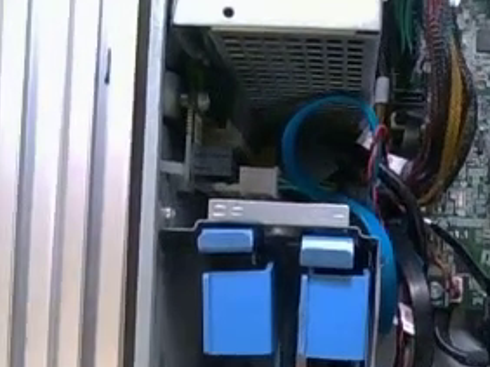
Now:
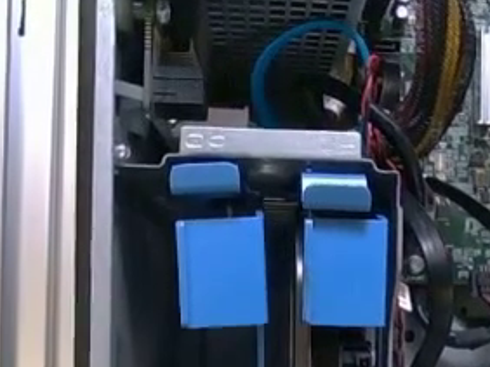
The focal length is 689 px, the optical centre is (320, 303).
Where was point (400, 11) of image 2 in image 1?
[426, 66]
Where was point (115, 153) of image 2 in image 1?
[160, 215]
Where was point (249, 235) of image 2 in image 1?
[259, 284]
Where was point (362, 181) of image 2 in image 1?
[349, 245]
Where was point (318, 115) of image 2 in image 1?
[338, 168]
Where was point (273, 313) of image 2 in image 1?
[282, 343]
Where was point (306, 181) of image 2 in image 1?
[305, 244]
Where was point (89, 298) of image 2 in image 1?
[134, 332]
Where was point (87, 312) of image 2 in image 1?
[133, 342]
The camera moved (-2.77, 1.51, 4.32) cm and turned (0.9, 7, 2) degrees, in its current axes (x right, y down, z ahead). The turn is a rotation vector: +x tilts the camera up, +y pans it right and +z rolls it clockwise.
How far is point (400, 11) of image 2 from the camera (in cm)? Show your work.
In image 1: (426, 66)
Lens distortion: small
Without the rotation = (426, 66) rotated by (-0.9, -7, -2) degrees = (333, 78)
Parallax in x = 333 - 400 = -67 px
Pixels from centre = 333 - 320 = 13 px
Depth = (focal length * move right - pixels from centre * move ahead) / parallax = (689 * (-2.77) - 13 * 4.32) / (-67) = (-1908.53 - 56.16) / (-67) = -1964.69 / (-67) = 29.3 cm
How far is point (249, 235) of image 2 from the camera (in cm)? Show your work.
In image 1: (259, 284)
Lens distortion: small
Without the rotation = (259, 284) rotated by (-0.9, -7, -2) degrees = (172, 298)
Parallax in x = 172 - 249 = -77 px
Pixels from centre = 172 - 320 = -148 px
Depth = (focal length * move right - pixels from centre * move ahead) / parallax = (689 * (-2.77) - (-148) * 4.32) / (-77) = (-1908.53 - (-639.36)) / (-77) = -1269.17 / (-77) = 16.5 cm
